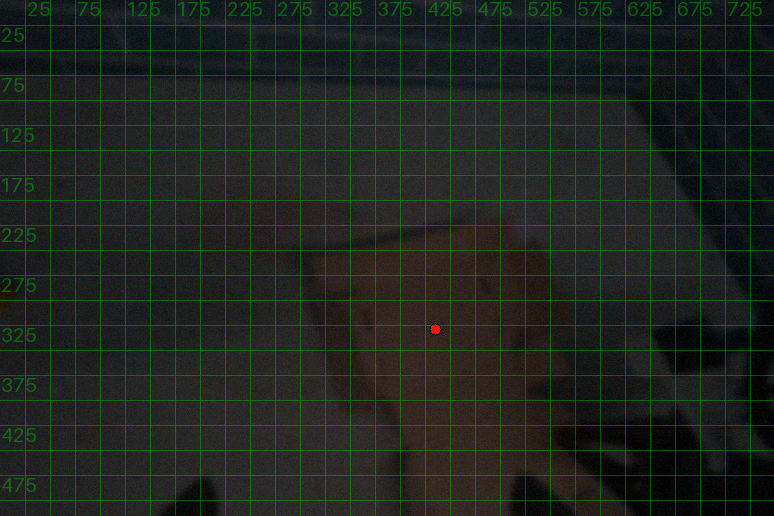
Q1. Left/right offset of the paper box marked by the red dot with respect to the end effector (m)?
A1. right 0.079

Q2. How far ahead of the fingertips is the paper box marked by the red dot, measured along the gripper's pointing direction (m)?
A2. 0.220

